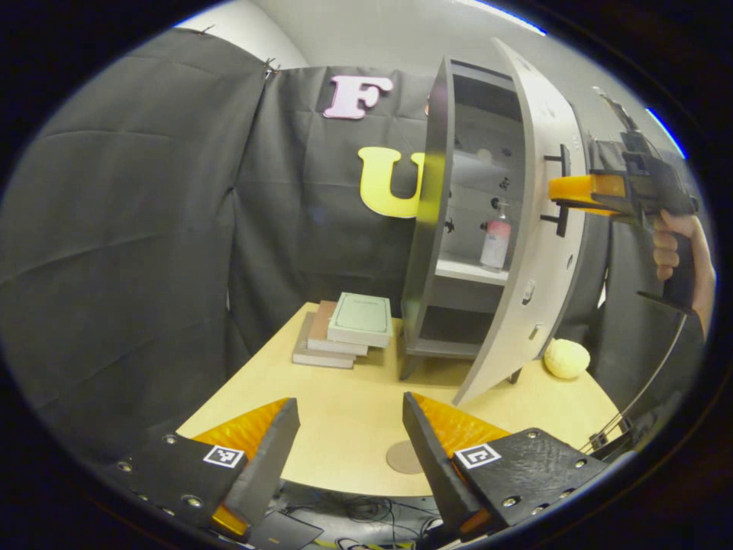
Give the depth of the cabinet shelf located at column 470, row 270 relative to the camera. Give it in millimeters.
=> From the lens, the cabinet shelf located at column 470, row 270 is about 558 mm away.
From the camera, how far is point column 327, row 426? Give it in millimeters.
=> The distance between the camera and point column 327, row 426 comes out to 426 mm.
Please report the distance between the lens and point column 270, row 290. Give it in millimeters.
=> Relative to the camera, point column 270, row 290 sits at a depth of 1039 mm.
